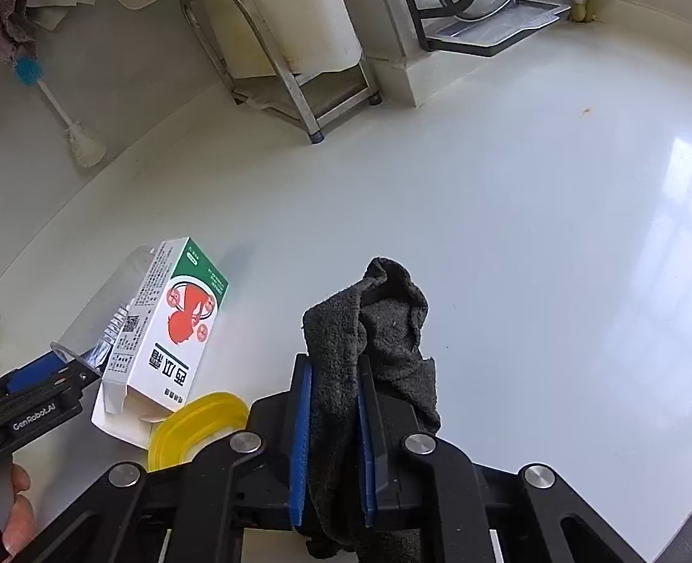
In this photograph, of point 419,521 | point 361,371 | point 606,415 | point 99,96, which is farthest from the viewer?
point 99,96

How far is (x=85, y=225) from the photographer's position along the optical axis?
1.403ft

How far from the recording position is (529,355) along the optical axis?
16.3 centimetres

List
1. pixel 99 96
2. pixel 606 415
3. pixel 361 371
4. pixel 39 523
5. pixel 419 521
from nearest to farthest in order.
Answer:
pixel 419 521, pixel 361 371, pixel 606 415, pixel 39 523, pixel 99 96

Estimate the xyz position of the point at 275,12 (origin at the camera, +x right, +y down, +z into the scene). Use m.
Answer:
(-0.048, -0.191, 0.223)

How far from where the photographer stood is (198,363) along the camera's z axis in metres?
0.223

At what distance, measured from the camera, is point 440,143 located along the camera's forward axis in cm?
27.3

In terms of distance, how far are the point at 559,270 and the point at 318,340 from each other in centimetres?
14.1

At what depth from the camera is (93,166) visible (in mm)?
412

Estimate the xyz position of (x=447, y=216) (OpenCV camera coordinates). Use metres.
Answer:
(0.063, -0.040, 0.229)

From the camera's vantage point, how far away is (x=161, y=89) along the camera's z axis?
410mm

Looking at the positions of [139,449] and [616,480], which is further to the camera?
[139,449]

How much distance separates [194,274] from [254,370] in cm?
6.9

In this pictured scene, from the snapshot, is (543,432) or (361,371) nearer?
(361,371)

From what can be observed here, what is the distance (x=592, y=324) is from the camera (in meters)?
0.159

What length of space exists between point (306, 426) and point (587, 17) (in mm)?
541

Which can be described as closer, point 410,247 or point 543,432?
point 543,432

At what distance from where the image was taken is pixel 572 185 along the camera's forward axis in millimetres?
209

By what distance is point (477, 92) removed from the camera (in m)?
0.301

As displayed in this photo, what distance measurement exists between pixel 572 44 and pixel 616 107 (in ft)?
0.457

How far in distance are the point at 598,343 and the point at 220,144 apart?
1.327ft

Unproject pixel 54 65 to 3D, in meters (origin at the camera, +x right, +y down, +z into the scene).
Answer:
(-0.343, -0.259, 0.307)
